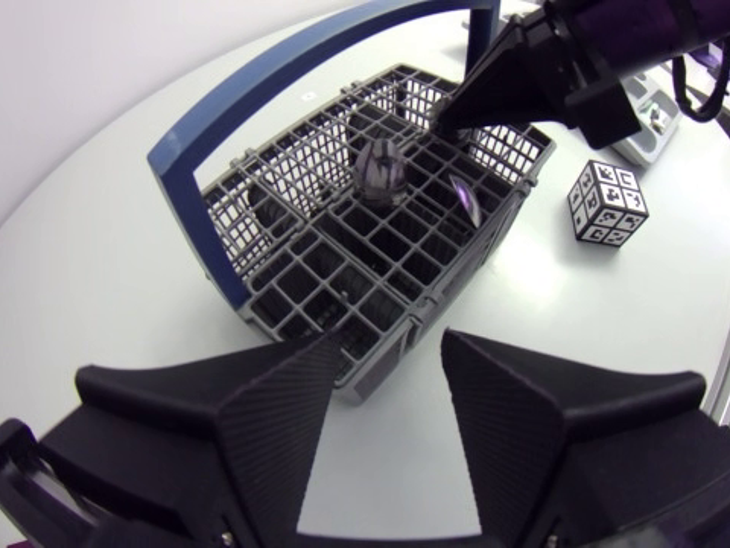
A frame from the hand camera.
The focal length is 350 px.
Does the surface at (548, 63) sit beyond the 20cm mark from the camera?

No.

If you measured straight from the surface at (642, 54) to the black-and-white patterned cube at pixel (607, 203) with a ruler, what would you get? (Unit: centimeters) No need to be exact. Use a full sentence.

The vector from the surface at (642, 54) to the black-and-white patterned cube at pixel (607, 203) has a length of 19cm.

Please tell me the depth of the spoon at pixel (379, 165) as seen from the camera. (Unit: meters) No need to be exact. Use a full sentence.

The estimated depth of the spoon at pixel (379, 165) from the camera is 0.17m.

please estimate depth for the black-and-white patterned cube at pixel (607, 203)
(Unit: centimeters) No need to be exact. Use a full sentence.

Seen from the camera, the black-and-white patterned cube at pixel (607, 203) lies at a depth of 25cm.

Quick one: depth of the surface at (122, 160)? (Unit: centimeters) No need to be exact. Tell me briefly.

The surface at (122, 160) lies at roughly 40cm from the camera.

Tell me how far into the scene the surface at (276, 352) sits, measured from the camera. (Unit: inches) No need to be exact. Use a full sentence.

In this image, the depth of the surface at (276, 352) is roughly 3in.

